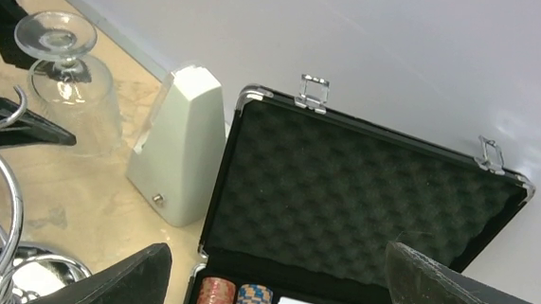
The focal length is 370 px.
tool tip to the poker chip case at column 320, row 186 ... 234 millimetres.
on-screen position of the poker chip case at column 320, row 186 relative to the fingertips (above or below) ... Above.
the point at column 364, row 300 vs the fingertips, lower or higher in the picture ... Lower.
